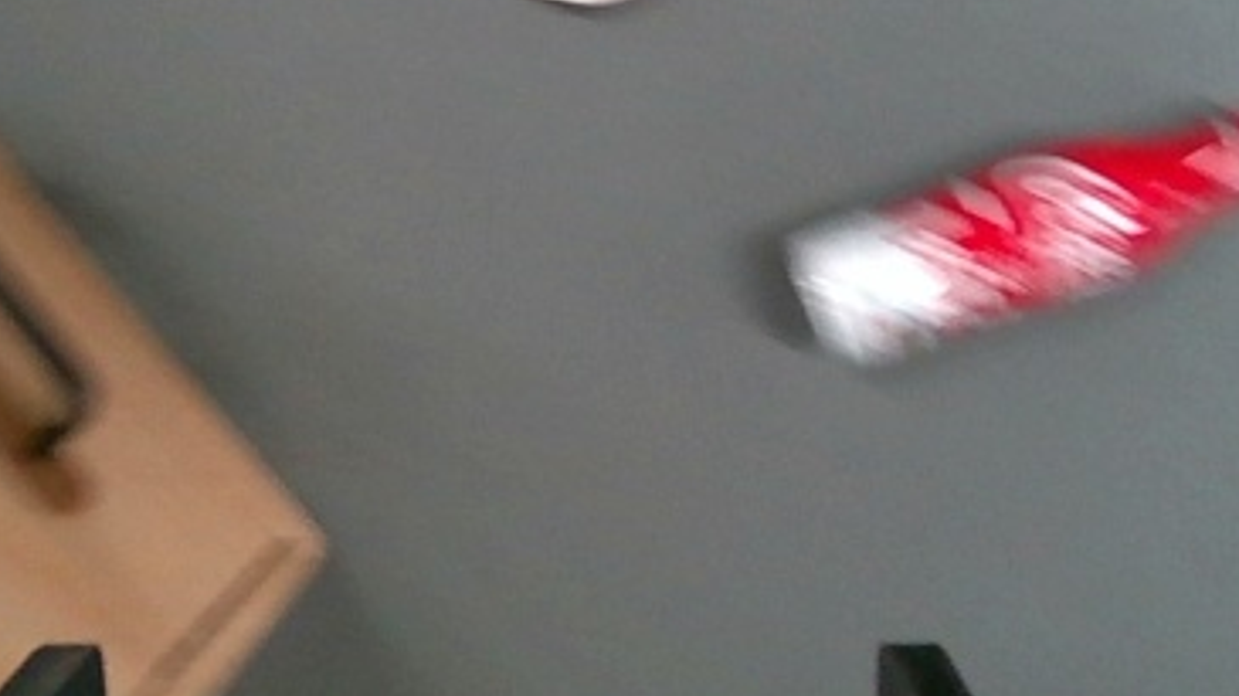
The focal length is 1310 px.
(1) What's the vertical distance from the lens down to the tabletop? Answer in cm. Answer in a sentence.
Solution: It's 54.0 centimetres up.
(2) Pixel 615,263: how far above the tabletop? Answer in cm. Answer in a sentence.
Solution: It's 0.0 centimetres up.
